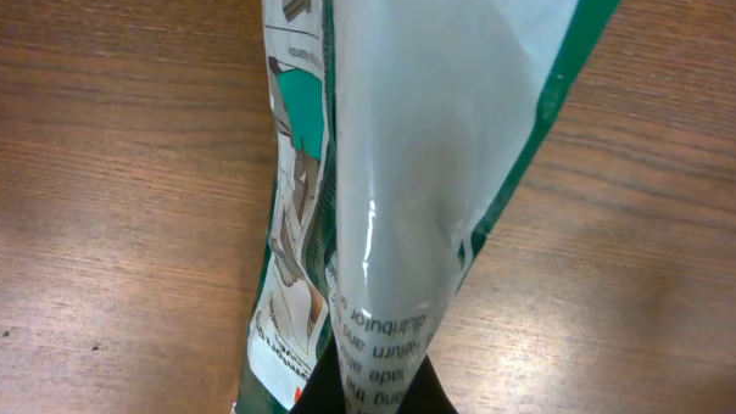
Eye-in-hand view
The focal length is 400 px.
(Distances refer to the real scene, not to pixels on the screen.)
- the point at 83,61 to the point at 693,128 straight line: 0.250 m
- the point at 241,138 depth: 0.164 m
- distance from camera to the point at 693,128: 0.163 m
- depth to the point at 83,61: 0.154 m
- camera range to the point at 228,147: 0.165 m
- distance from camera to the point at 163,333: 0.195 m
